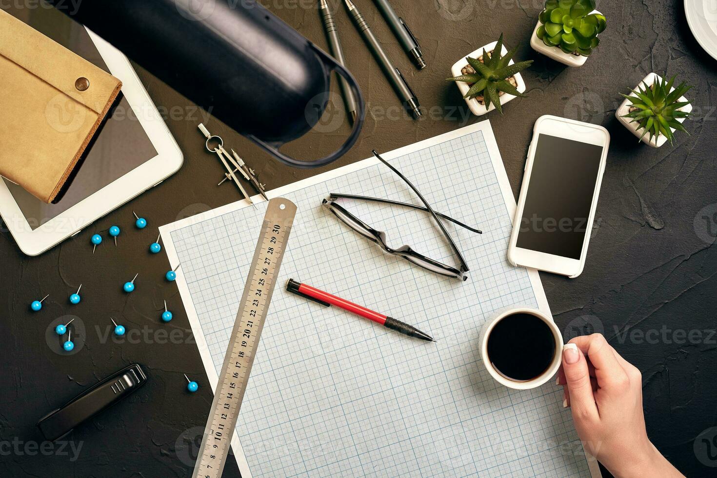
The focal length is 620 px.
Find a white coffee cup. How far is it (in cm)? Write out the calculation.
Position in the image: (501, 376)
Edges: (486, 321), (553, 375)
Apparent size = √((553 − 486)² + (375 − 321)²) = 86 px
True size ≈ 7.2 cm
Depth = focal length × true size ÷ apparent size = 620 × 7.2 ÷ 86 = 51.9 cm
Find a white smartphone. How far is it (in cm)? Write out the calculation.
Position in the image: (559, 195)
Edges: (543, 270), (573, 120)
Apparent size = √((573 − 543)² + (270 − 120)²) = 153 px
True size ≈ 13.7 cm
Depth = focal length × true size ÷ apparent size = 620 × 13.7 ÷ 153 = 55.5 cm
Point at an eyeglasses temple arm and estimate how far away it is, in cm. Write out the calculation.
Position in the image: (402, 204)
Edges: (329, 192), (483, 231)
Apparent size = √((483 − 329)² + (231 − 192)²) = 159 px
True size ≈ 14.2 cm
Depth = focal length × true size ÷ apparent size = 620 × 14.2 ÷ 159 = 55.4 cm
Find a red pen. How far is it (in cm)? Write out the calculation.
Position in the image: (353, 308)
Edges: (286, 283), (434, 340)
Apparent size = √((434 − 286)² + (340 − 283)²) = 159 px
True size ≈ 14.2 cm
Depth = focal length × true size ÷ apparent size = 620 × 14.2 ÷ 159 = 55.4 cm
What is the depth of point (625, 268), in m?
0.56
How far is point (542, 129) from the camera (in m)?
0.56
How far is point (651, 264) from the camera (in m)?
0.57
